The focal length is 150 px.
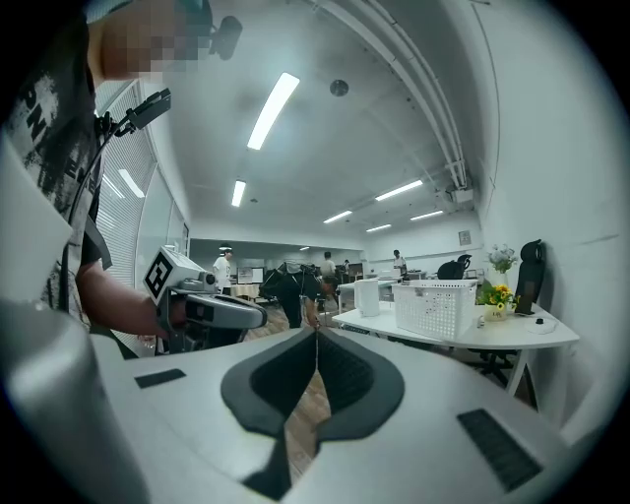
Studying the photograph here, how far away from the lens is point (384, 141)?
256.9 centimetres

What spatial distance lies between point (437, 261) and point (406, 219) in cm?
221.7

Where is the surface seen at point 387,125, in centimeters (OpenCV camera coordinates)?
(130.0, -233.4, 210.5)

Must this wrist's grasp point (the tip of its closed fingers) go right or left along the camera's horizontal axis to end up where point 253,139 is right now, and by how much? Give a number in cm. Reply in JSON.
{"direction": "left", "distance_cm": 86.5}

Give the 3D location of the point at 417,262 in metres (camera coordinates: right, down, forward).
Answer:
(4.313, 0.454, 5.646)

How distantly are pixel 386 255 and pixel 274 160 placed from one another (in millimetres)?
5653

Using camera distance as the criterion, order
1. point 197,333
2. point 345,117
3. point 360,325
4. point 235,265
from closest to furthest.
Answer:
point 197,333 → point 360,325 → point 345,117 → point 235,265

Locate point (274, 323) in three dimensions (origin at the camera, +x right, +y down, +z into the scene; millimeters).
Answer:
(-926, 1554, 2977)

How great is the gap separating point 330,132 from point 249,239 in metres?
4.081

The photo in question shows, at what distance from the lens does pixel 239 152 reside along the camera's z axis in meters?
2.685

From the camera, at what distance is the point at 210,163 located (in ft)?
9.242

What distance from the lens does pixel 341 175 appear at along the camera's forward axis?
3861mm

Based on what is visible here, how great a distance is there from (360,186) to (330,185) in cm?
98.2

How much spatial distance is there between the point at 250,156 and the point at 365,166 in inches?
111.83

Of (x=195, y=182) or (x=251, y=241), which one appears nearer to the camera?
(x=195, y=182)

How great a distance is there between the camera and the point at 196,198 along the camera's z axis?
3.816 m

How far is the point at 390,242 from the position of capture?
6.171 meters

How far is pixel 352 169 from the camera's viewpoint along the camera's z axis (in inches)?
142.31

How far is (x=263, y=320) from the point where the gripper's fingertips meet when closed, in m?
0.094

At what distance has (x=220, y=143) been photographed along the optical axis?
2319mm

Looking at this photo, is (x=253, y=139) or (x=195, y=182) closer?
(x=253, y=139)

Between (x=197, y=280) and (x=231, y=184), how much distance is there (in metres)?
4.755

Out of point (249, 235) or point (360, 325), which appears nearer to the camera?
point (360, 325)

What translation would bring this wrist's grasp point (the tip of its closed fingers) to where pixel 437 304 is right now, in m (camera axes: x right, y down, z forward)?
(0.471, 0.151, 0.356)

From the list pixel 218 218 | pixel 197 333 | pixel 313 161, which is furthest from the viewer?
pixel 218 218

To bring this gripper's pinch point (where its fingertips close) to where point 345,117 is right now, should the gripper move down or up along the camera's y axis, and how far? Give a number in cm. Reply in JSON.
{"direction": "up", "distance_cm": 244.0}

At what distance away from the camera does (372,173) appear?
3.722m
